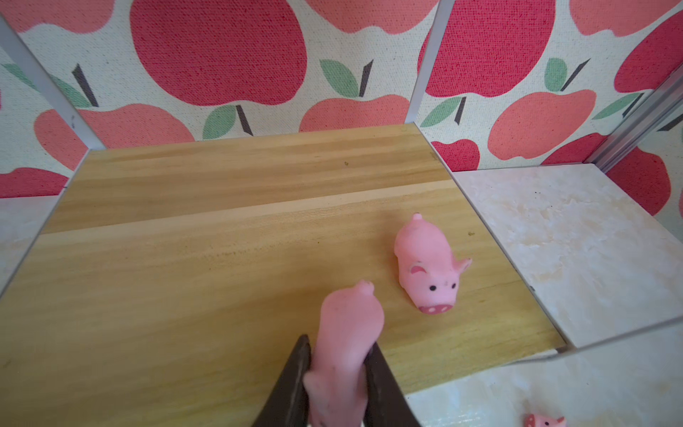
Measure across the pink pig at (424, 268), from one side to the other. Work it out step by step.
Physical size ≈ 3.2 cm
Opposite edges: (405, 289), (448, 244)
Size in the image = sqrt((448 - 405)^2 + (289 - 244)^2) = 62 px
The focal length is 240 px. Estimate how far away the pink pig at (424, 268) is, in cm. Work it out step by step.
Distance from the camera = focal length * physical size / size in the image = 240 * 3.2 / 62 = 12.4 cm
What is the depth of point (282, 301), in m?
0.131
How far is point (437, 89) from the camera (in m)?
0.353
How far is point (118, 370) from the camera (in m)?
0.109
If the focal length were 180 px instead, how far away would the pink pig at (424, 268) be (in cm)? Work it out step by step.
Distance from the camera = focal length * physical size / size in the image = 180 * 3.2 / 62 = 9.3 cm
